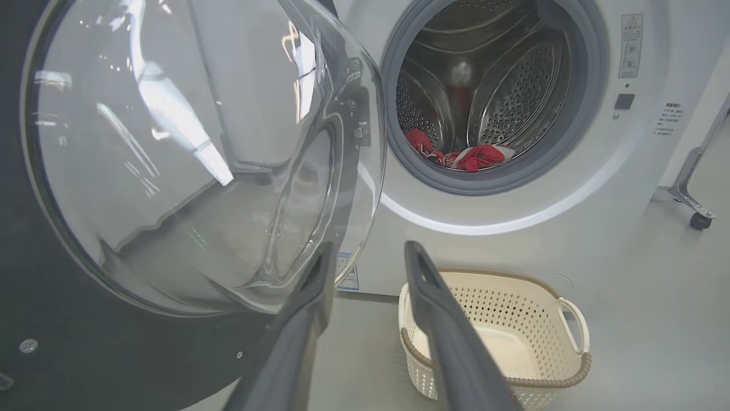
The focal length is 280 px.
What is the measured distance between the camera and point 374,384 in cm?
48.8

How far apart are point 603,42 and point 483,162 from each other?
0.797 ft

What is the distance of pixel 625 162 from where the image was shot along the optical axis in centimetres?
40.1

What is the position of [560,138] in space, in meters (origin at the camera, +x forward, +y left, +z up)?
(0.418, -0.301, 0.088)

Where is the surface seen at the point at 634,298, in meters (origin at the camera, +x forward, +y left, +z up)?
(0.625, -0.637, -0.237)

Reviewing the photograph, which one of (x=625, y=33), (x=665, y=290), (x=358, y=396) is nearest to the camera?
(x=625, y=33)

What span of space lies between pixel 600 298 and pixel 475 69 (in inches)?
24.17

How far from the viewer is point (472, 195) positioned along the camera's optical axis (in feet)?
1.629

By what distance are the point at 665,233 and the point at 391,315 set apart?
36.52 inches

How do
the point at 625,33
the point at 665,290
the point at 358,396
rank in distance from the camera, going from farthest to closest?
the point at 665,290
the point at 358,396
the point at 625,33

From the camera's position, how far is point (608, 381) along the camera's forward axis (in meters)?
0.468

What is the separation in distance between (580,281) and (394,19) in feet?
1.865

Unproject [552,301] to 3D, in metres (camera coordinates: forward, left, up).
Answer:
(0.479, -0.331, -0.183)

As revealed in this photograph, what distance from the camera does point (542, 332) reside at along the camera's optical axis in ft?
1.615

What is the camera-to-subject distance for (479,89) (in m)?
0.689

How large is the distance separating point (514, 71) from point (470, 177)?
0.337 m

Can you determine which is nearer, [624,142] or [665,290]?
[624,142]

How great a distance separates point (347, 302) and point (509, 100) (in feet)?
2.019

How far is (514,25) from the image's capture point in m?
0.581

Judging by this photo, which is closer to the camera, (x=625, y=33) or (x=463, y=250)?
(x=625, y=33)

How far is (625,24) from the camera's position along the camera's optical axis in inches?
13.21

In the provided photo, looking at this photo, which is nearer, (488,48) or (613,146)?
(613,146)

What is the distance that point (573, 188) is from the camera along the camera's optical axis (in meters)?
0.451
